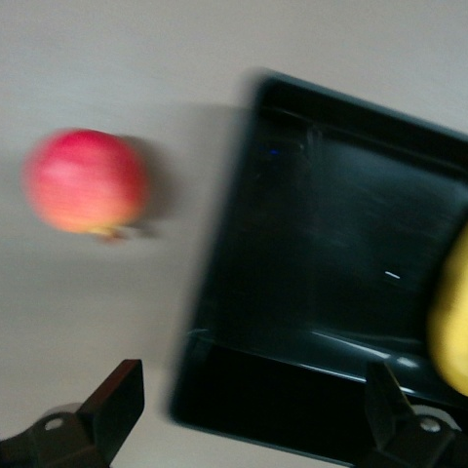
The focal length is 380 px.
Would cropping away the left half of the photo leave the fruit at (85,177) in it?
A. yes B. no
-> B
Would the fruit at (85,177) survive a crop that discards the right half of the image?
A. no B. yes
-> B
